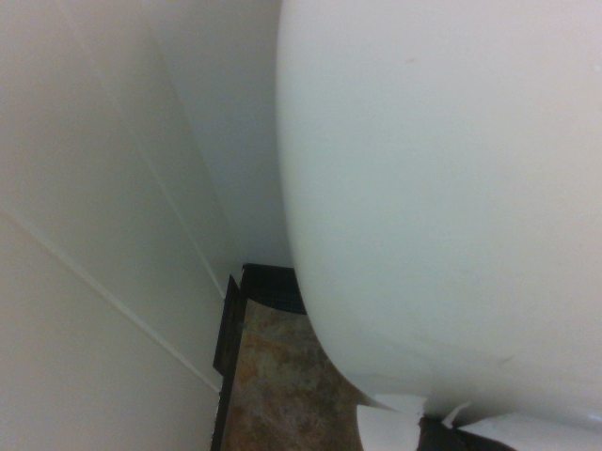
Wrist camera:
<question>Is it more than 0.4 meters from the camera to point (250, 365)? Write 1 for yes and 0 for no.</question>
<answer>1</answer>
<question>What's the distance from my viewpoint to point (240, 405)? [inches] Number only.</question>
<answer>32</answer>
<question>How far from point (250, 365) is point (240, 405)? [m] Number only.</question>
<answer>0.06</answer>
